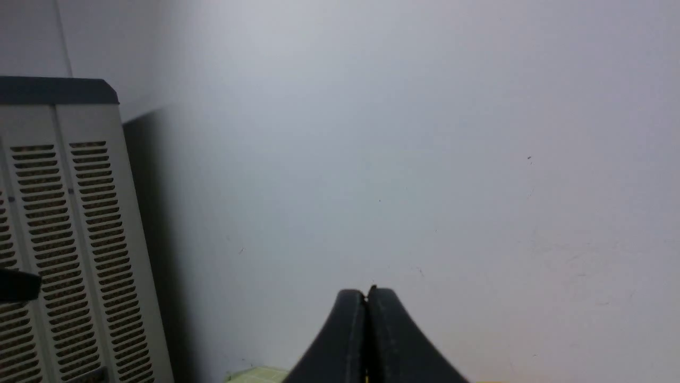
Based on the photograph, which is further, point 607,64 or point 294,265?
point 294,265

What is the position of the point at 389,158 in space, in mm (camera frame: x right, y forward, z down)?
(60, 724, -63)

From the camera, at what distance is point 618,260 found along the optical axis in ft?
1.91

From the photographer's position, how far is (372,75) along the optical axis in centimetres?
70.6

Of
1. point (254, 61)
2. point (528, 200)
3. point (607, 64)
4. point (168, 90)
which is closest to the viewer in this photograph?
point (607, 64)

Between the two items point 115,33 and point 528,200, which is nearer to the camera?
point 528,200

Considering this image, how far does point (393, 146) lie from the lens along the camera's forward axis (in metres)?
0.71

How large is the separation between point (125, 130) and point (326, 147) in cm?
61.5

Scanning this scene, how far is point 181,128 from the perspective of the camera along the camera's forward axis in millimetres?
1017

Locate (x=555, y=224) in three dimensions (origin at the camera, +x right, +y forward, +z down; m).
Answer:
(0.259, 0.610, 0.031)

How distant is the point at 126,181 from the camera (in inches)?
41.83

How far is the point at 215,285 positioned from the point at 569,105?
0.82 metres

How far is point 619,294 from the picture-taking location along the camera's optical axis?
1.942ft

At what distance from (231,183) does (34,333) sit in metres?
0.45

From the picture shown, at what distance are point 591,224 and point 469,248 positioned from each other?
0.16m

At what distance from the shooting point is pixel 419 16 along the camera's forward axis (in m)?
0.64

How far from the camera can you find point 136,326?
3.478 feet
